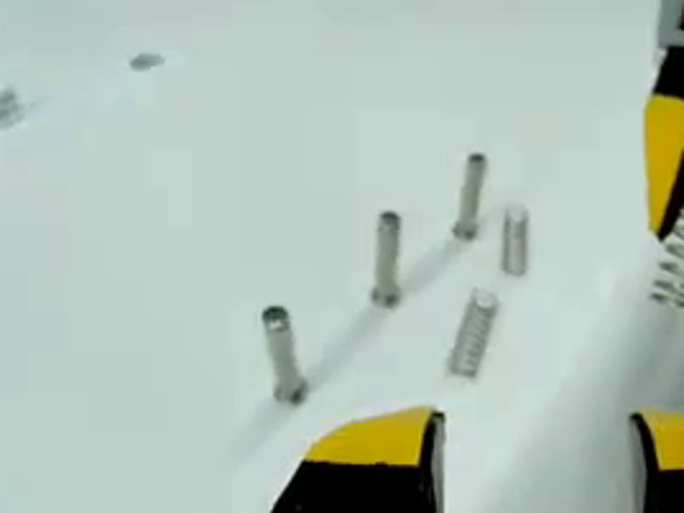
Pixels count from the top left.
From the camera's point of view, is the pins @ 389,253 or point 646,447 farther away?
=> The pins @ 389,253 is further away.
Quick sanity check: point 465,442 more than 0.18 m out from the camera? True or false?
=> true
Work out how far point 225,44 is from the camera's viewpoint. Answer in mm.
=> Maybe 562 mm.
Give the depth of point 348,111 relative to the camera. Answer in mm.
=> 462 mm.
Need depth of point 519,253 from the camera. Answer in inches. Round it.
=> The depth is 13 in.
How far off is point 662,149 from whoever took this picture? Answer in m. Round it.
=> Point 662,149 sits about 0.15 m away.
